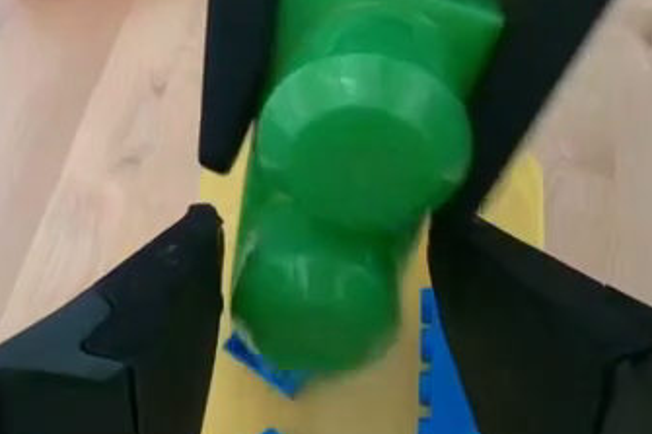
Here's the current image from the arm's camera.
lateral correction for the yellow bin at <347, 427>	2.1 cm to the right
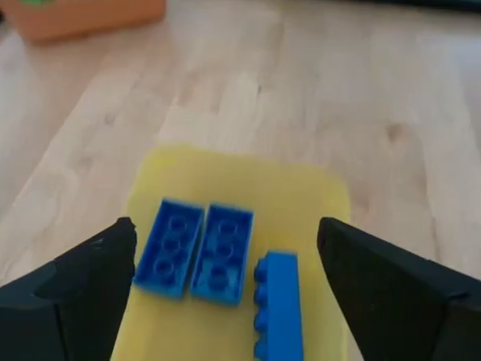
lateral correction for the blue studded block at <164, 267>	3.2 cm to the left
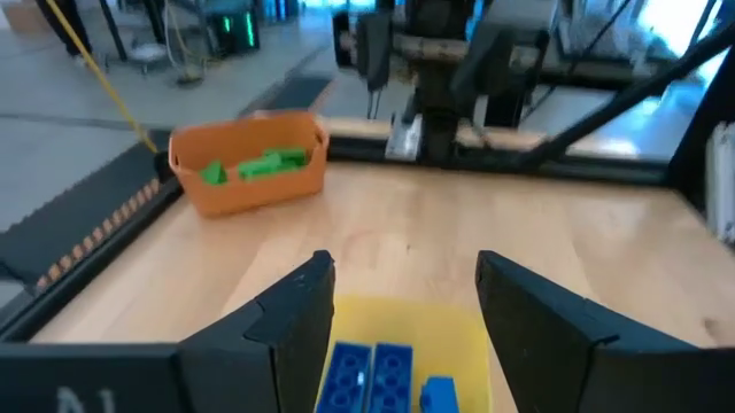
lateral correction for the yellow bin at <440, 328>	4.7 cm to the right
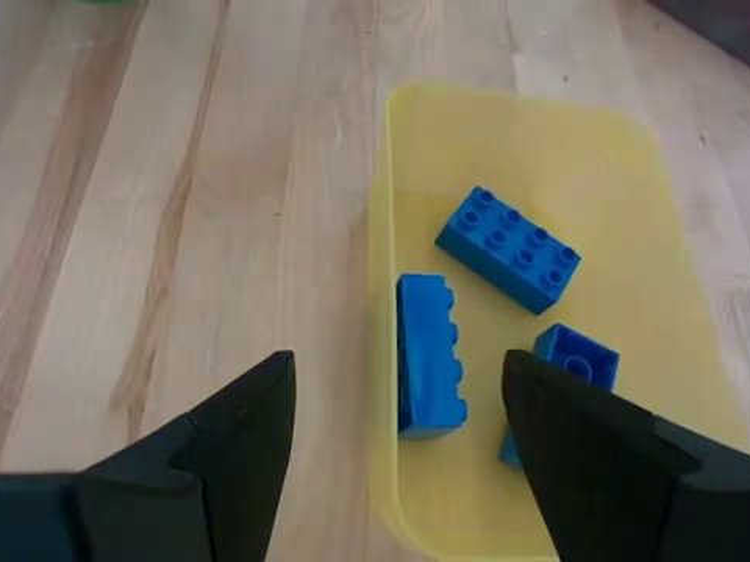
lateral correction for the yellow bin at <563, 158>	9.5 cm to the right
